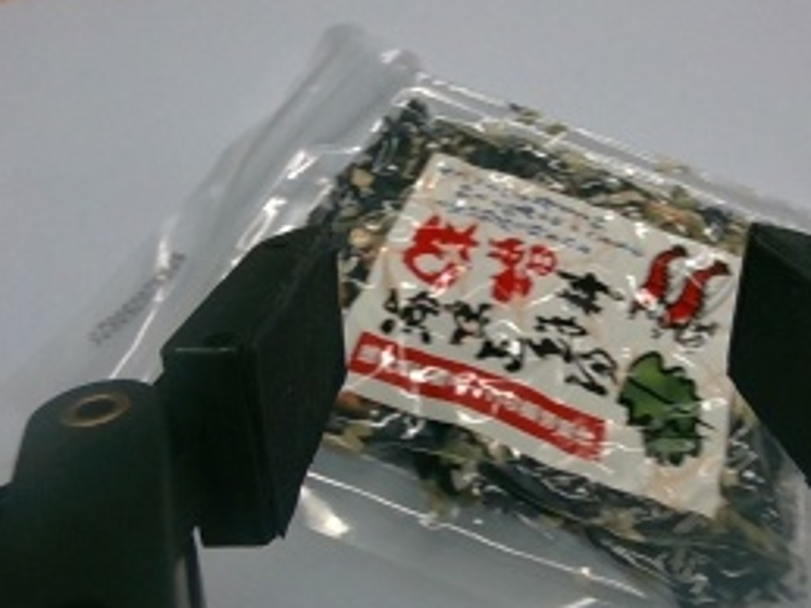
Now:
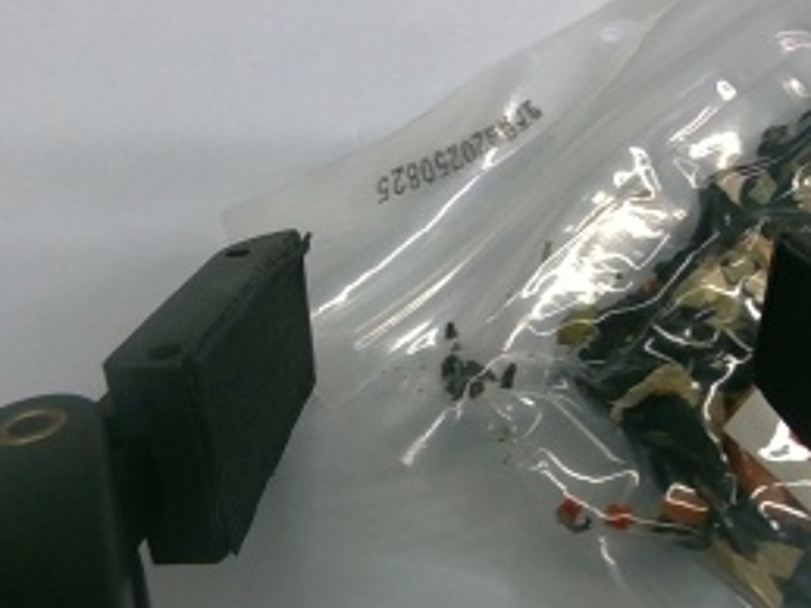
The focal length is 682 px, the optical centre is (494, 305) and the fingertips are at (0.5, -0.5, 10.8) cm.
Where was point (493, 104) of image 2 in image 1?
[151, 262]
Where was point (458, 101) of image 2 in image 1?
[129, 266]
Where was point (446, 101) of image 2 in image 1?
[122, 268]
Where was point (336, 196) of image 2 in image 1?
[69, 353]
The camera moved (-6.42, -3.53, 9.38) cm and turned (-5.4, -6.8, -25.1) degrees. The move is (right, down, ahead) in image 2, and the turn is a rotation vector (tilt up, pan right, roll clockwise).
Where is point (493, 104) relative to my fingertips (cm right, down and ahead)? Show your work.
Same point in image 1: (151, 262)
Lens distortion: small
Without the rotation = (151, 262) rotated by (5.4, 6.8, 25.1) degrees = (301, 81)
Parallax in x = 301 − 493 = -192 px
Pixels from centre = 301 − 494 = -193 px
Depth = (focal length × move right − pixels from centre × move ahead) ÷ parallax = (682 × (-6.42) − (-193) × 9.38) ÷ (-192) = (-4378.44 − (-1810.34)) ÷ (-192) = -2568.1 ÷ (-192) = 13.4 cm
Right of the camera = (x − centre x) × depth ÷ focal length = (493 − 494) × 13.4 ÷ 682 = 0.0 cm
Down from the camera = (y − centre y) × depth ÷ focal length = (104 − 305) × 13.4 ÷ 682 = -3.9 cm
Offset = (right, down, depth) − fingertips = (0.0, -3.9, 13.4) − (0.5, -0.5, 10.8) = (-0.5, -3.4, 2.6) cm
Between the fingers? no
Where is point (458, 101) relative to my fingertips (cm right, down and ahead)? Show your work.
Same point in image 1: (129, 266)
Lens distortion: small
Without the rotation = (129, 266) rotated by (5.4, 6.8, 25.1) degrees = (281, 76)
Parallax in x = 281 − 458 = -177 px
Pixels from centre = 281 − 494 = -213 px
Depth = (focal length × move right − pixels from centre × move ahead) ÷ parallax = (682 × (-6.42) − (-213) × 9.38) ÷ (-177) = (-4378.44 − (-1997.94)) ÷ (-177) = -2380.5 ÷ (-177) = 13.4 cm
Right of the camera = (x − centre x) × depth ÷ focal length = (458 − 494) × 13.4 ÷ 682 = -0.7 cm
Down from the camera = (y − centre y) × depth ÷ focal length = (101 − 305) × 13.4 ÷ 682 = -4.0 cm
Offset = (right, down, depth) − fingertips = (-0.7, -4.0, 13.4) − (0.5, -0.5, 10.8) = (-1.2, -3.5, 2.6) cm
Between the fingers? no
